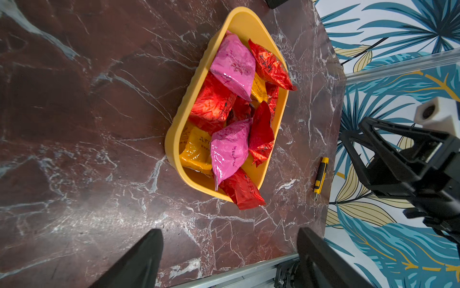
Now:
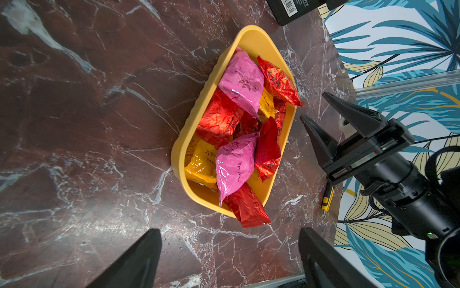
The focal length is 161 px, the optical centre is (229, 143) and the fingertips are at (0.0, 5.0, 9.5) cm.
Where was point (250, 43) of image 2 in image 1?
[241, 26]
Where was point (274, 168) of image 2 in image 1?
[268, 152]
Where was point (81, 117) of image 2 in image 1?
[68, 106]
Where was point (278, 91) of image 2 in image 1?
[270, 75]
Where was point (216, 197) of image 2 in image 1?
[212, 183]
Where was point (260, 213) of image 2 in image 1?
[255, 196]
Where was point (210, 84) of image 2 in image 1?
[201, 70]
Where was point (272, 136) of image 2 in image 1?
[265, 120]
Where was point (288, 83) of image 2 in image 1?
[279, 67]
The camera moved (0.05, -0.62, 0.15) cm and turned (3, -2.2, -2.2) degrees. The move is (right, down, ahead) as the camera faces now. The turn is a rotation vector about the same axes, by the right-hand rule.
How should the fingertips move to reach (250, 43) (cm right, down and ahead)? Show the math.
Match in image 1: (241, 26)
Lens distortion: small
With the camera's turn undone = (241, 26) rotated by (-3, 2.2, 2.2) degrees = (251, 39)
Shift in y = 39 - 43 = -4 px, too small to triangulate
Depth ≈ 25.1 cm
Right of the camera ≈ 3.4 cm
Down from the camera ≈ -14.5 cm
Offset = (right, down, depth) - fingertips = (3.4, -14.5, 25.1) - (0.0, 5.0, 9.5) = (3.4, -19.5, 15.6) cm
Would closing now pinch that exact spot? no
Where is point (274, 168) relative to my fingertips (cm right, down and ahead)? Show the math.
Match in image 1: (268, 152)
Lens distortion: small
With the camera's turn undone = (268, 152) rotated by (-3, 2.2, 2.2) degrees = (274, 162)
Shift in y = 162 - 168 = -6 px, too small to triangulate
Depth ≈ 22.5 cm
Right of the camera ≈ 6.4 cm
Down from the camera ≈ 3.3 cm
Offset = (right, down, depth) - fingertips = (6.4, 3.3, 22.5) - (0.0, 5.0, 9.5) = (6.4, -1.7, 13.0) cm
Would closing now pinch that exact spot? no
